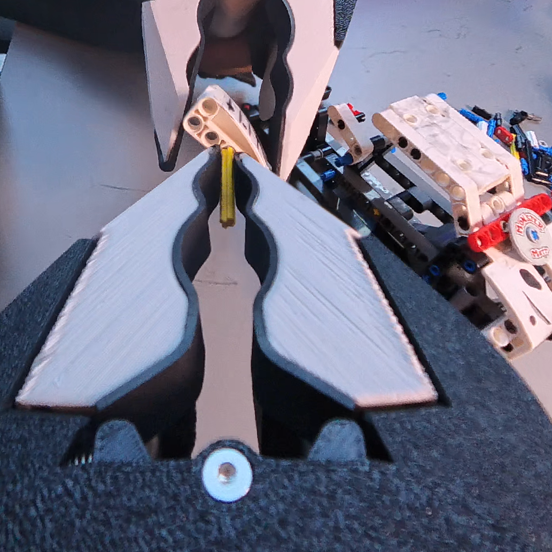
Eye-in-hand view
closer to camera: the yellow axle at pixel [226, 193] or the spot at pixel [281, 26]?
The yellow axle at pixel [226, 193] is nearer the lens.
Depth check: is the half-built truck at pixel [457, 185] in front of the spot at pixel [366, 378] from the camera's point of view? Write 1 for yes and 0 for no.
0
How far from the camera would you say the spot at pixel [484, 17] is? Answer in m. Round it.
Estimated at 0.44 m.
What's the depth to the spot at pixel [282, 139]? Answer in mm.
That's 158 mm.
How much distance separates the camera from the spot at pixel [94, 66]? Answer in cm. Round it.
The spot at pixel [94, 66] sits about 26 cm away.
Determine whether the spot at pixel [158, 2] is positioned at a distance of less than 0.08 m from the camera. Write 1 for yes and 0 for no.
0
